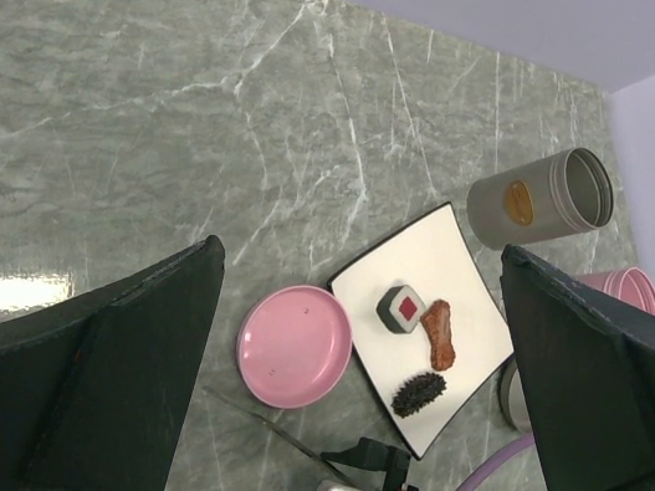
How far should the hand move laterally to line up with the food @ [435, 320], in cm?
right by 6.9

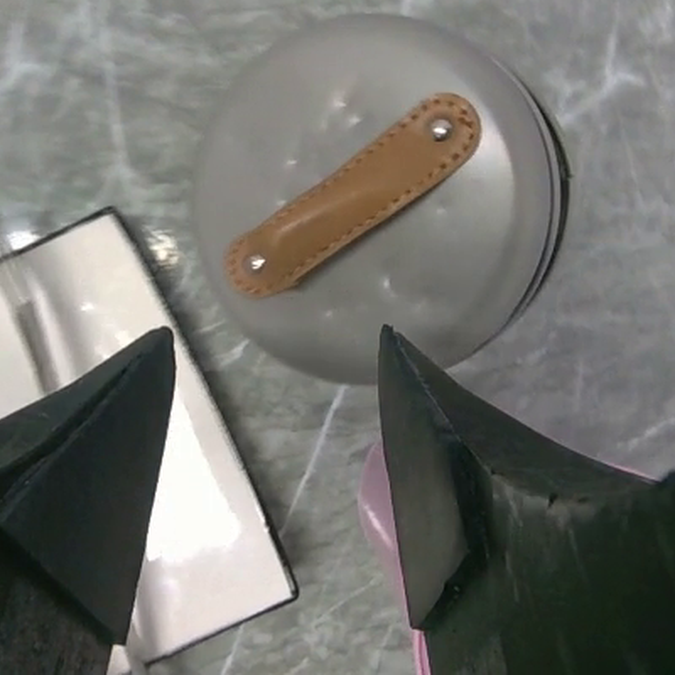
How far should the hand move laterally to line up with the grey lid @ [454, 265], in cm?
right by 4.9

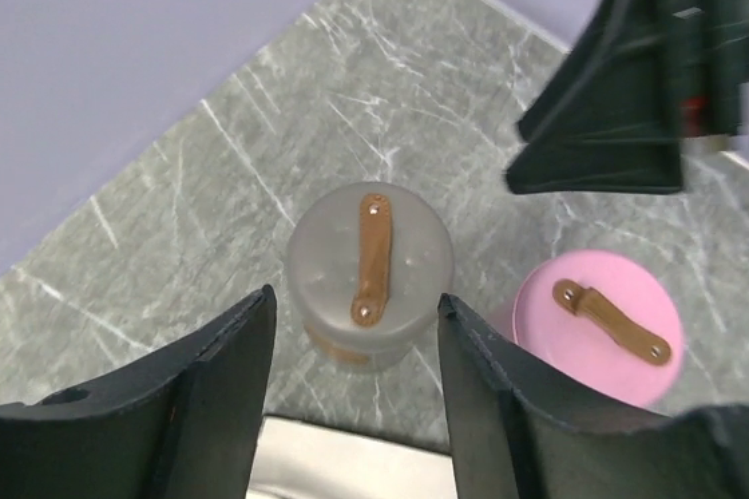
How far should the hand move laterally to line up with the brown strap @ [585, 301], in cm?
right by 13.2

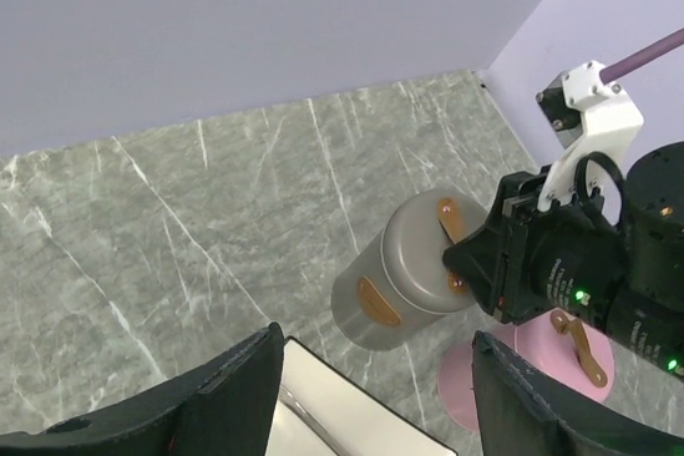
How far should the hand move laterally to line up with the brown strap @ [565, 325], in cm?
right by 15.6

